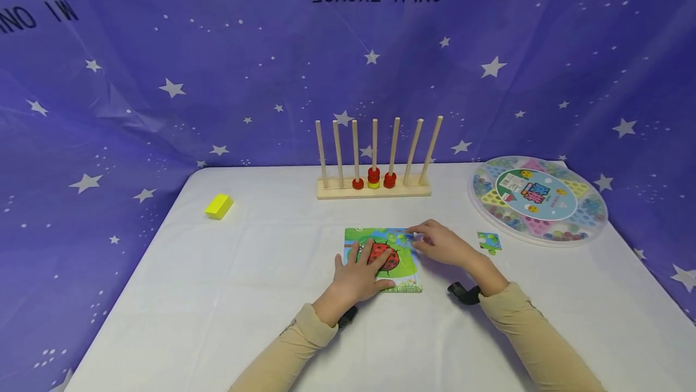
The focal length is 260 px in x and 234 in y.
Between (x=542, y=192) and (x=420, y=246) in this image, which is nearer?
(x=420, y=246)

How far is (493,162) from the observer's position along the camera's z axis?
26.45 inches

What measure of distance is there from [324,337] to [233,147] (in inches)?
21.65

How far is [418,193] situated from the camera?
0.617 meters

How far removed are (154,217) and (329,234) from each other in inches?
16.94

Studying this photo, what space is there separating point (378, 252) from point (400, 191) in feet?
0.613

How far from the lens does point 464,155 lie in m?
0.685

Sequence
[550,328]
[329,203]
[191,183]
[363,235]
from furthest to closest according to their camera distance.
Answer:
[191,183] > [329,203] > [363,235] > [550,328]

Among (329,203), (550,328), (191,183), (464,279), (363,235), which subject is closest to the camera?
(550,328)

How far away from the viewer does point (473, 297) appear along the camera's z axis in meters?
0.401

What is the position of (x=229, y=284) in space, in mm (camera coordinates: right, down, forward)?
(-224, 183, 477)

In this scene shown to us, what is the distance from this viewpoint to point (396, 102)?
548 mm

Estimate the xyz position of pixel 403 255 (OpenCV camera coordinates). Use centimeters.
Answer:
(10.8, 13.2, 51.2)

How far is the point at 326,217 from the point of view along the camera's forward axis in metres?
0.577

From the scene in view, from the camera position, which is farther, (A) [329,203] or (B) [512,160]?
(B) [512,160]

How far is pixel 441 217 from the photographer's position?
575 mm

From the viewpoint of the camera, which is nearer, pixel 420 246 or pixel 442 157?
pixel 420 246

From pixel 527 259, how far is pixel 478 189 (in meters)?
0.197

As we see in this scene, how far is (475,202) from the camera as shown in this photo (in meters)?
0.587

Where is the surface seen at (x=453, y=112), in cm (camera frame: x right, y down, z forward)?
(24.0, -21.2, 58.4)

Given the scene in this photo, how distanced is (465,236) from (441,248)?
0.499ft

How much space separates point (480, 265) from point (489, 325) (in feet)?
0.438

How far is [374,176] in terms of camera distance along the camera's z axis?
593 millimetres
